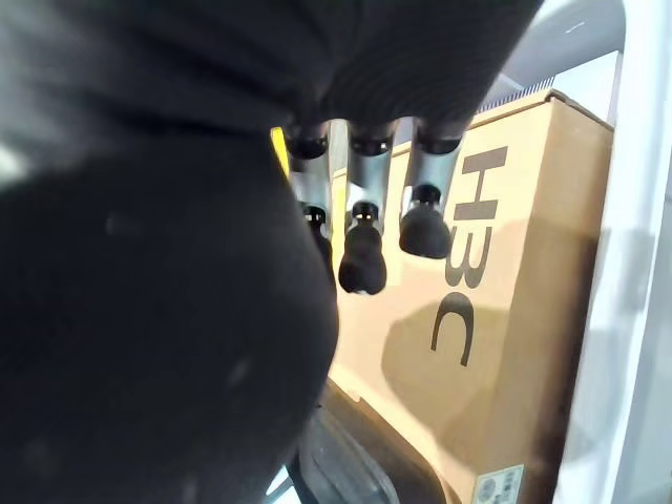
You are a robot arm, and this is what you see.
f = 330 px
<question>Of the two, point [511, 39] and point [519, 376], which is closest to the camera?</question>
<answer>Point [511, 39]</answer>
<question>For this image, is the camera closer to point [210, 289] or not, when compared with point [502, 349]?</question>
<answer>Yes</answer>
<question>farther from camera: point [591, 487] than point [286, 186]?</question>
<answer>Yes</answer>
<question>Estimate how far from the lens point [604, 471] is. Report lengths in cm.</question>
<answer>24.0 cm</answer>
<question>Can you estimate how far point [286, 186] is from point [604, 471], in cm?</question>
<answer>32.1 cm</answer>
